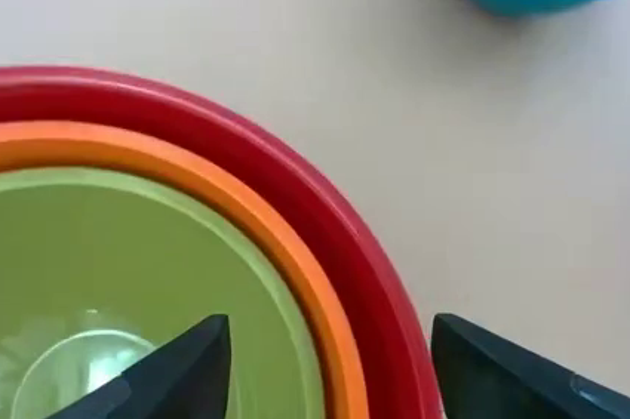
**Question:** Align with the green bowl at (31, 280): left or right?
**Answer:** left

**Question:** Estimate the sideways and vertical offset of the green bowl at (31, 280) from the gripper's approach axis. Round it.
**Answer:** left by 12 centimeters, down by 2 centimeters

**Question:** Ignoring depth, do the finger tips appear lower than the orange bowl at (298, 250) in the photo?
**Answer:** yes

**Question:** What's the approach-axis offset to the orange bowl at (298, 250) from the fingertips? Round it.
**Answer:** 7 centimeters

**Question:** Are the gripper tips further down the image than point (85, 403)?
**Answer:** no

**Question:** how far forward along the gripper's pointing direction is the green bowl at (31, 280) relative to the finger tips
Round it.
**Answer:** 9 centimeters

